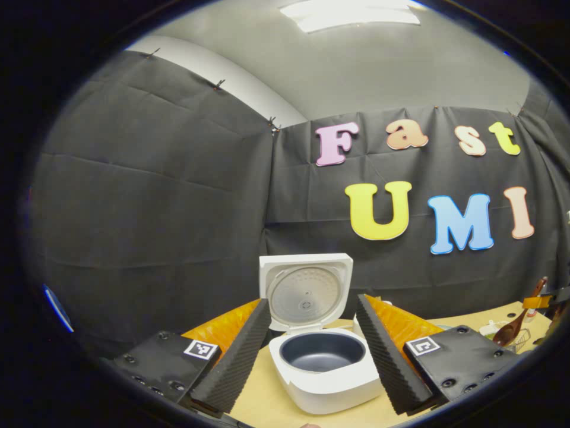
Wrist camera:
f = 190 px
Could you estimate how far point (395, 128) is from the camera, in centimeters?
90.0 cm

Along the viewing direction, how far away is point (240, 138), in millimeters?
1158 mm

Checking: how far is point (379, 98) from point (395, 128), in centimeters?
198.5 cm

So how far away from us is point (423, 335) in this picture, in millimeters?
61 mm

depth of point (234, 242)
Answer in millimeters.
1054 mm

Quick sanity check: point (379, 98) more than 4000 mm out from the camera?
no

